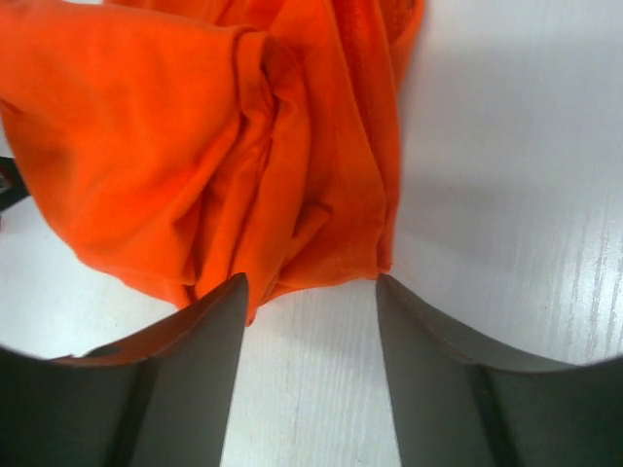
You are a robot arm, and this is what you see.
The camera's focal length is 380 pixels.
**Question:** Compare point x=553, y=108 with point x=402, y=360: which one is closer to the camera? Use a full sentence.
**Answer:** In this photo, of point x=553, y=108 and point x=402, y=360, the one closer to the camera is point x=402, y=360.

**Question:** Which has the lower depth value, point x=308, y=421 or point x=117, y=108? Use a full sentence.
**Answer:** Between point x=308, y=421 and point x=117, y=108, the lens is nearest to point x=117, y=108.

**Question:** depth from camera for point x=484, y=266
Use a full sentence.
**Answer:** Point x=484, y=266 lies at roughly 16.1 cm from the camera.

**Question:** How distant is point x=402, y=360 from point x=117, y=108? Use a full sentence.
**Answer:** The distance from point x=117, y=108 to point x=402, y=360 is 13.7 cm.

